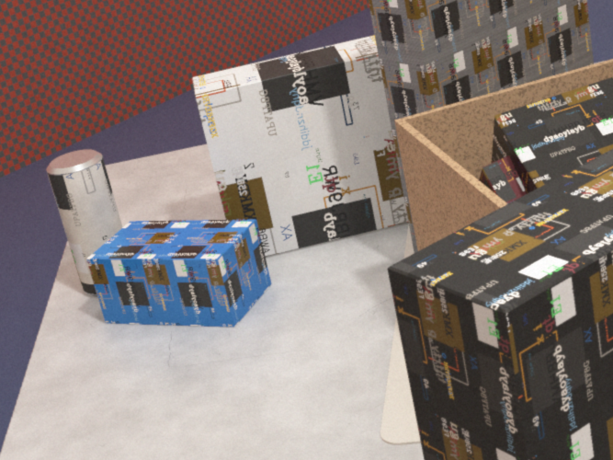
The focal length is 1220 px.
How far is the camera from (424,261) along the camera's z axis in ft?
1.347

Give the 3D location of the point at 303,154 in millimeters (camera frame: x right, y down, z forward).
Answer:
(-3, -71, 1135)

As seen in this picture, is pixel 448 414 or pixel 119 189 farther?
pixel 119 189

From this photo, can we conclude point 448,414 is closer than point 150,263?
Yes

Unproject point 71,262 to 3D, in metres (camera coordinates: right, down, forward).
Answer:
(-0.243, 0.034, 1.258)

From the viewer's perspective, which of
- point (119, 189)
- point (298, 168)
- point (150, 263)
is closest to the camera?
point (150, 263)

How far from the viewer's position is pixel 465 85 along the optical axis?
982mm

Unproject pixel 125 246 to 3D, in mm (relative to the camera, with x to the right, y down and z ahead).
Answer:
(-163, 14, 1092)

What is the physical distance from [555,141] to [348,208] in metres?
0.376

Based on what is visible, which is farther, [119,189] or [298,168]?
[119,189]

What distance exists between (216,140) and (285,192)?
0.274 ft

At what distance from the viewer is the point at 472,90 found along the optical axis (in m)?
0.989

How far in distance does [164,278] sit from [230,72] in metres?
0.218

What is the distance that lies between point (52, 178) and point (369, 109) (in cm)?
29.9

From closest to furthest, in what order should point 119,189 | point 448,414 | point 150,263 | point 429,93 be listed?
1. point 448,414
2. point 429,93
3. point 150,263
4. point 119,189

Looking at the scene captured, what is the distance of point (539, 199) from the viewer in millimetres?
438

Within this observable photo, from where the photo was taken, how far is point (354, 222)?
116.8 centimetres

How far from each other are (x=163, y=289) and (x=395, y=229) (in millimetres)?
243

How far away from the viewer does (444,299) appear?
39.3 cm

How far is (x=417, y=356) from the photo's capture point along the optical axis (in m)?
0.420

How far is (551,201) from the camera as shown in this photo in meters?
0.435

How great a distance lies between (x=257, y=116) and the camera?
1116 millimetres

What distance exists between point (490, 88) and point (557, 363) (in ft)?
2.088
